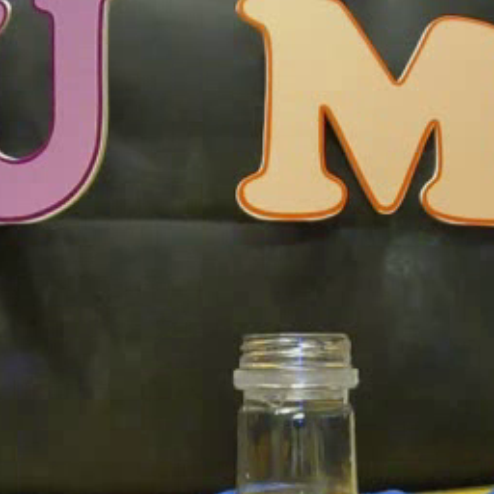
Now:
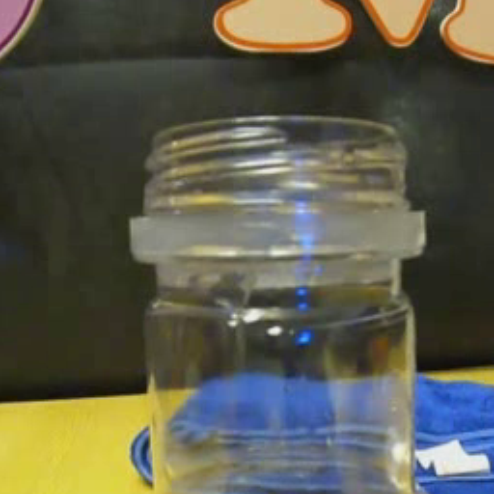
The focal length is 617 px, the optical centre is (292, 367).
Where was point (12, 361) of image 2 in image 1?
[52, 468]
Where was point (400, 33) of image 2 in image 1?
[386, 202]
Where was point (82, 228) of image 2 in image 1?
[122, 362]
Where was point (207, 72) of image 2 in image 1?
[228, 235]
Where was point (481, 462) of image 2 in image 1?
out of view
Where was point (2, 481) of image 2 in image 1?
out of view
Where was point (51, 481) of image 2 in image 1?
out of view
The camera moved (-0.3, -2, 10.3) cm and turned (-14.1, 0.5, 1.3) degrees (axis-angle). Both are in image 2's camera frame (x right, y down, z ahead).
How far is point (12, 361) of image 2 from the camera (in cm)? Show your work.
Match in image 1: (52, 468)
Lens distortion: too large to triangulate
Estimated depth ~ 53.9 cm
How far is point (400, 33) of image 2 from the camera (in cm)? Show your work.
Match in image 1: (386, 202)
Lens distortion: too large to triangulate
Estimated depth ~ 43.6 cm
